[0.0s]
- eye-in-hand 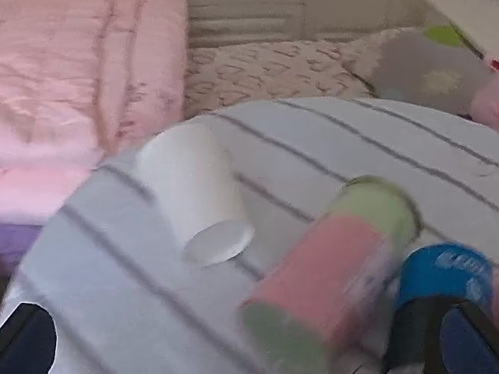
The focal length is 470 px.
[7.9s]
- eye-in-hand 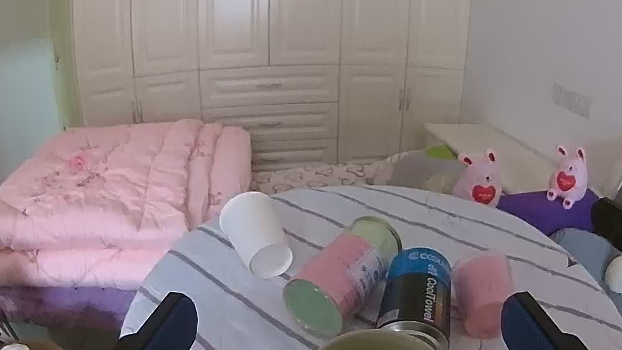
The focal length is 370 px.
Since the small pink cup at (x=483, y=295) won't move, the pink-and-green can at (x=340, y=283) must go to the right in the image to meet it.
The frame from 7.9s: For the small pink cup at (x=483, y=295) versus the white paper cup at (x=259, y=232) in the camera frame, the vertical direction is down.
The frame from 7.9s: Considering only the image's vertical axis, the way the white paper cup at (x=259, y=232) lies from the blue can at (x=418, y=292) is up.
